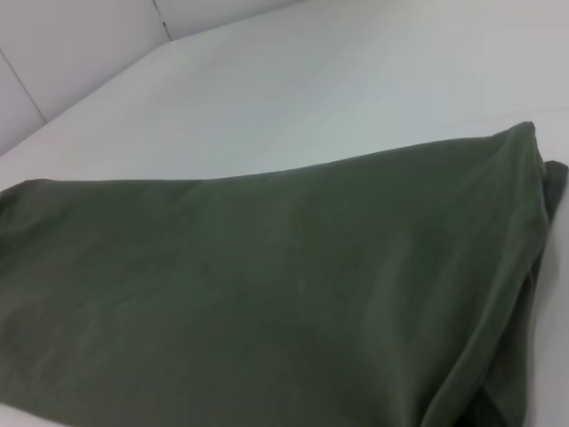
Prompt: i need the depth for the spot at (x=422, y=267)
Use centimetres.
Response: About 28.9 centimetres.

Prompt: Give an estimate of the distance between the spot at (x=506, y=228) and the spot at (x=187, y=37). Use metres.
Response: About 1.048 metres.

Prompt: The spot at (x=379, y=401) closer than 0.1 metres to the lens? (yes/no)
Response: No.

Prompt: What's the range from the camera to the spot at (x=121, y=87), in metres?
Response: About 1.008 metres.

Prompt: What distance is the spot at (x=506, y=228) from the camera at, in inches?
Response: About 11.4 inches.

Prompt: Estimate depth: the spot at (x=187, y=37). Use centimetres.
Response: About 119.7 centimetres.

